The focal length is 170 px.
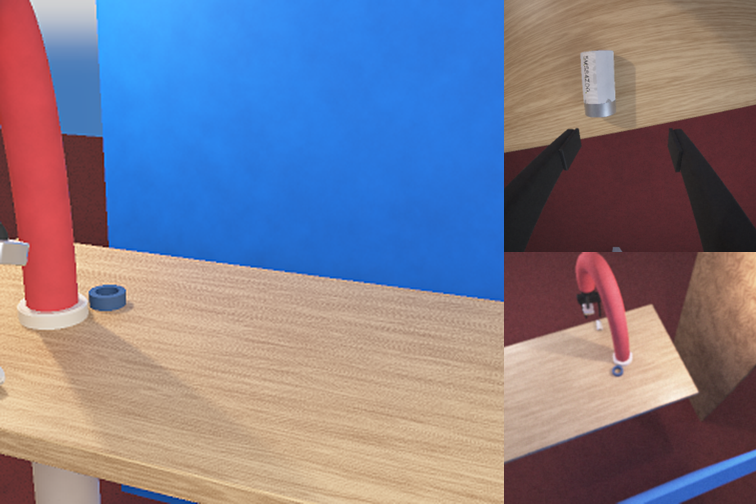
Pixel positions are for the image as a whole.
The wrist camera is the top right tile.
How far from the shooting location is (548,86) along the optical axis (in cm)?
14.8

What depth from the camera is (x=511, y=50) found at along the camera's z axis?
136 mm

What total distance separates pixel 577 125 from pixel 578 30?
8.8 cm

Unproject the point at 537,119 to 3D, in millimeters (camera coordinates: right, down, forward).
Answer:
(-95, -6, 161)

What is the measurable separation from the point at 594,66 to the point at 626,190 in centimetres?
109.0

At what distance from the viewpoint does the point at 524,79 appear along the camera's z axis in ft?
0.480

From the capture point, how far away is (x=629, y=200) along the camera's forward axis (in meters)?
1.129

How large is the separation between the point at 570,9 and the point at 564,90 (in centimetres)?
7.5

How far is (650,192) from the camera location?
1.093 m

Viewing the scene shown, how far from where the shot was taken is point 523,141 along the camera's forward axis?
6.75 inches

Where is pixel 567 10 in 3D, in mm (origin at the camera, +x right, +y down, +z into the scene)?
(-58, -101, 123)

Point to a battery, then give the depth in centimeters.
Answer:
[598,82], 12.0 centimeters

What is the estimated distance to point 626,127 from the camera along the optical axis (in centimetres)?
15.9

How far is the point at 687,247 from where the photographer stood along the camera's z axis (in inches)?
54.05

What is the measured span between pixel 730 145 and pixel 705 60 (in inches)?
39.49
